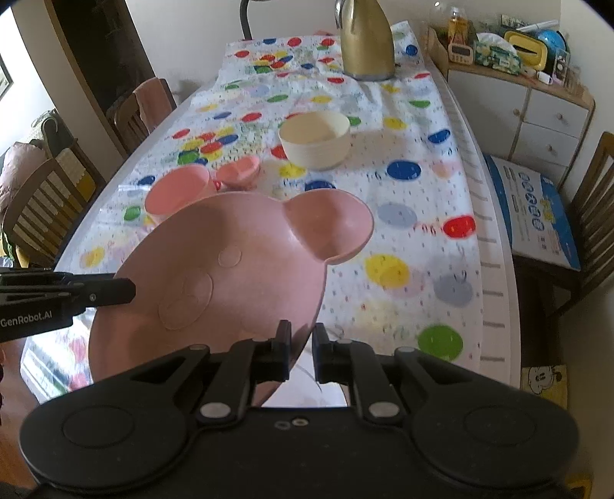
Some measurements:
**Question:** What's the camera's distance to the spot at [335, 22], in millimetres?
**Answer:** 788

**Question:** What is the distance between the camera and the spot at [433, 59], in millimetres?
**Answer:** 652

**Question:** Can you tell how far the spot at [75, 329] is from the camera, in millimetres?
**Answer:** 333

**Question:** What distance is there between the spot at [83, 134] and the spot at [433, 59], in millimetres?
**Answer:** 2242

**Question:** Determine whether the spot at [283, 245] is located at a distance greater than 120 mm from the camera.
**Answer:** Yes

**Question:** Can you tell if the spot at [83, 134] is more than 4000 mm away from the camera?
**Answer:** No

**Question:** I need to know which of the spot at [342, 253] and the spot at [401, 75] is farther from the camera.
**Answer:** spot at [401, 75]

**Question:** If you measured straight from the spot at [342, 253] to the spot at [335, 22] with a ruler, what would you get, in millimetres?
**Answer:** 1093

